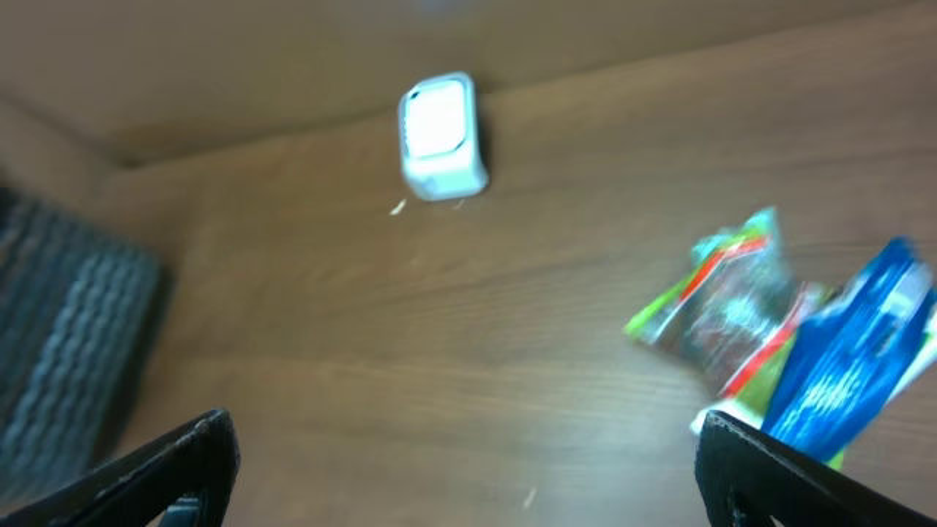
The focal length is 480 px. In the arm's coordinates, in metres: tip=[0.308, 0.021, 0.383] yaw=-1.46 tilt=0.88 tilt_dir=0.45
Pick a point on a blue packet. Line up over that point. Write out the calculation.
Blue packet: pixel (860, 337)
Spot straight below the gripper: (625, 450)
Gap right in the image ~ 0.171 m
Gap up in the image ~ 0.073 m
Image right, in the arm's axes = (cos(yaw), sin(yaw)) = (cos(-1.46), sin(-1.46)) = (0.111, -0.994)
Image up, in the arm's axes = (-sin(yaw), cos(yaw)) = (0.994, 0.111)
Move = gap right * image right + gap up * image up = 0.171 * (0.111, -0.994) + 0.073 * (0.994, 0.111) = (0.092, -0.162) m
Target = tip + move = (0.308, 0.021) + (0.092, -0.162) = (0.400, -0.141) m
Distance to move = sqrt(0.092**2 + (-0.162)**2) = 0.186 m
Lined up to begin with (within 0.02 m)? 0.186 >= 0.02, so no
